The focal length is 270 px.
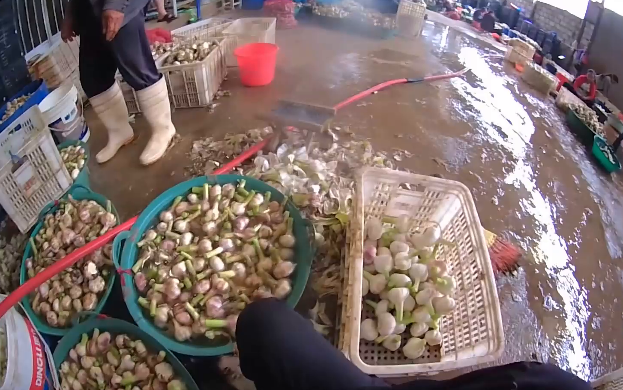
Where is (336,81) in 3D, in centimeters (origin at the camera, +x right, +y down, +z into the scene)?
(16.7, -76.6, 167.3)

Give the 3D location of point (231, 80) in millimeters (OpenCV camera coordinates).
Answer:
(-544, -767, 1612)

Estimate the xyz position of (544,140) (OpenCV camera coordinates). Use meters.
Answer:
(2.128, -0.500, 1.677)

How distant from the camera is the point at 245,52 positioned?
1394 millimetres

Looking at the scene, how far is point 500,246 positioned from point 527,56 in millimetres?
4919

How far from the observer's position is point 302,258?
2.224 feet

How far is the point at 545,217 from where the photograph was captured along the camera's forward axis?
3.416 ft

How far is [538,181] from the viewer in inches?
48.55

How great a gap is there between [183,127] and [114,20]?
815mm

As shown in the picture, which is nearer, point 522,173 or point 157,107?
point 157,107

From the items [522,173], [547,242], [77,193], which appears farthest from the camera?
[522,173]

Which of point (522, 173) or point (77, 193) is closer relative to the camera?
point (77, 193)

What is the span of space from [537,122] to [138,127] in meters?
3.44

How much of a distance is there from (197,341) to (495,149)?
1818mm

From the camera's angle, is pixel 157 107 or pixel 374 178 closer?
pixel 374 178

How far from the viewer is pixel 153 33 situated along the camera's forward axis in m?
1.47

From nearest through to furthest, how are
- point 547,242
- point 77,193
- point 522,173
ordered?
point 77,193
point 547,242
point 522,173

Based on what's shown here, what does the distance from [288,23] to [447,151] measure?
2.06m

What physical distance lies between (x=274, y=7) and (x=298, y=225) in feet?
8.20

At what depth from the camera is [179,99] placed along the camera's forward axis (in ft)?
4.33

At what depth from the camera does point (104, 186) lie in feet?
3.11

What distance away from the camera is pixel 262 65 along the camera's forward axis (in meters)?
1.45

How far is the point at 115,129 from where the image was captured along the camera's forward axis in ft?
3.36
